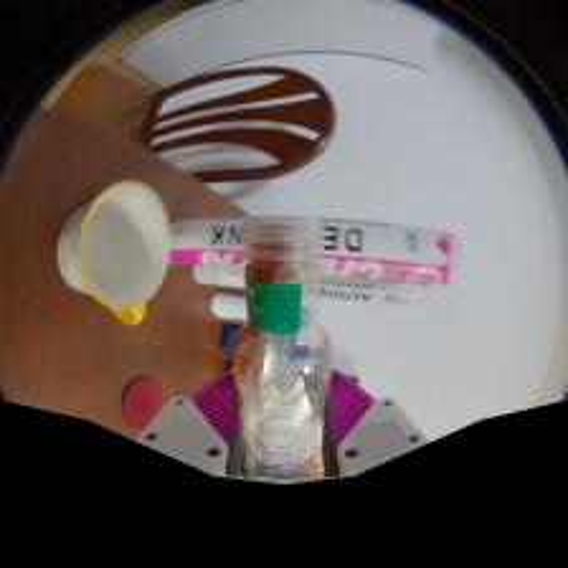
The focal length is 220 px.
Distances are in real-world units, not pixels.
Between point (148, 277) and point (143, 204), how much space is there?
0.06m

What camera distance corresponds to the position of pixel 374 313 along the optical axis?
0.57 metres

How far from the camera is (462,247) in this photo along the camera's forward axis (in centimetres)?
50.0

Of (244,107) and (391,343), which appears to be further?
(391,343)

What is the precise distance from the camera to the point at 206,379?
16.59 inches

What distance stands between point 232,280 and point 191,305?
9.0 cm

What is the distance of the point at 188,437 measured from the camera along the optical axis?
6.5cm

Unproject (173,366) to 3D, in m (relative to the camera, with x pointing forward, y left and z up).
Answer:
(0.314, 0.184, -0.138)

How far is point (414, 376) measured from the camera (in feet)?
1.85

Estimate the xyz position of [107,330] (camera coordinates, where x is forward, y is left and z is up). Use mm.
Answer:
(188, 205, -56)

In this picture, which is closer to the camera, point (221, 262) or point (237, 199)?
point (221, 262)

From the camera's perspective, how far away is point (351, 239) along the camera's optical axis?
21.3 centimetres

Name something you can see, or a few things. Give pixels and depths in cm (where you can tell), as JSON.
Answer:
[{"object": "white cup", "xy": [112, 249], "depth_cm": 13.1}, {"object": "clear plastic bottle", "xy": [277, 381]}, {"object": "white panel", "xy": [406, 153], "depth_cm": 50.0}]

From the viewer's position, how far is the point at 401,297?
293 mm

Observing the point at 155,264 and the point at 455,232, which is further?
the point at 455,232

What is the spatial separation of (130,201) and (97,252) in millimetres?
47

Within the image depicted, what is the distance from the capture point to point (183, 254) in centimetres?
26.3

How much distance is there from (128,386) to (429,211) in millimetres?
771
